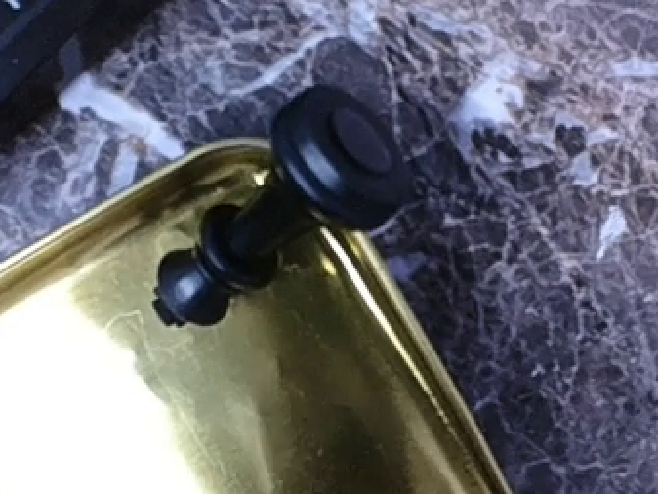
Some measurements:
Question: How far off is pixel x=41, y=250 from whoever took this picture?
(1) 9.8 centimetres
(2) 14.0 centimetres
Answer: (1)

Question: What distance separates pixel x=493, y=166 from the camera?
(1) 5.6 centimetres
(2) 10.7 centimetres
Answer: (2)

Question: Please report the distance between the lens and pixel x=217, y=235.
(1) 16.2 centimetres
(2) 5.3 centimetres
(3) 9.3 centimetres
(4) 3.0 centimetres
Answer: (3)

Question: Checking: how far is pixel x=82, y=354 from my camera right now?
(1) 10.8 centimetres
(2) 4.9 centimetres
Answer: (1)

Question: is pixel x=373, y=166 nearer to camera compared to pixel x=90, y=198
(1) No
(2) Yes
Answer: (2)

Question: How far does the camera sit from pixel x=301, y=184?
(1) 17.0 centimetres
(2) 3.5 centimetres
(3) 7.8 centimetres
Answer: (3)

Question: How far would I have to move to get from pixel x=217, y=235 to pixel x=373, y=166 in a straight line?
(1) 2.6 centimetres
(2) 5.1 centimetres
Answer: (1)

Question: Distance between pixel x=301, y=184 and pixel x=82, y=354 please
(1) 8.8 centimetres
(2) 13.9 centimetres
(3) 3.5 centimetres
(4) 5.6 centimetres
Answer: (4)

